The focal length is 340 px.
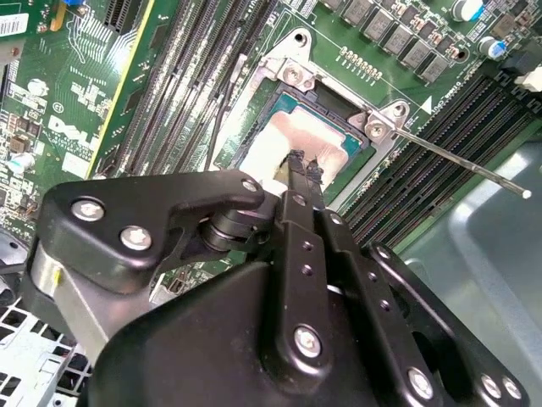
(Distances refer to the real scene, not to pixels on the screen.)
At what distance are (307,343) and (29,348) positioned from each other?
249mm

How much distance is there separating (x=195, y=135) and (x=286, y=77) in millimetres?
53

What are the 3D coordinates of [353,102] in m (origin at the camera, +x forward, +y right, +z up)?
(0.147, 0.037, 0.044)

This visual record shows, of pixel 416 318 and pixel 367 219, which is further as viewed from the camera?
pixel 367 219

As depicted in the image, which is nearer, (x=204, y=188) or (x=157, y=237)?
(x=157, y=237)

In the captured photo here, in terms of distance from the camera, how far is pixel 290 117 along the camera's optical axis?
152 mm

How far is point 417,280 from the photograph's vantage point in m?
0.113

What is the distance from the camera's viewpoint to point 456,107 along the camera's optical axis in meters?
0.149

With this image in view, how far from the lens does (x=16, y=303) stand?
241 mm

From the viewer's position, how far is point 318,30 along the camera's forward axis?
0.139 meters

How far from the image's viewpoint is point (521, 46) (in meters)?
0.138

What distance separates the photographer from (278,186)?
13.5cm

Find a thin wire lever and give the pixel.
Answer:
(461, 160)

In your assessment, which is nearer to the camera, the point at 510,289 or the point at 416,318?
the point at 416,318

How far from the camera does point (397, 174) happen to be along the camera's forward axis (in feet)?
0.554

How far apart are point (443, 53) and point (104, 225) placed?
5.77 inches

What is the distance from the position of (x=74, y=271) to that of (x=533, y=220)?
17.6cm

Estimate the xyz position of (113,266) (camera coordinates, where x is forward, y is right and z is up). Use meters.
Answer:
(0.064, -0.030, -0.012)
